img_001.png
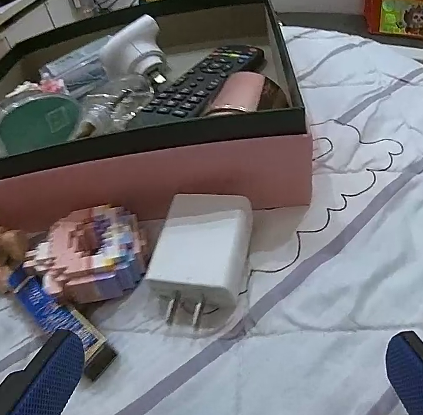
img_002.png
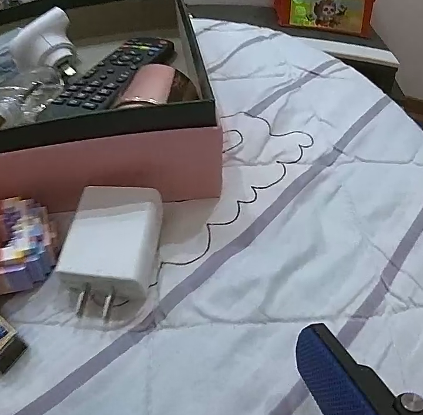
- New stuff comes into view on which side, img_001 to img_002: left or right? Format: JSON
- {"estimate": "right"}
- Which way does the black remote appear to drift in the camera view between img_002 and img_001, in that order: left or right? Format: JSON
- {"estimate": "right"}
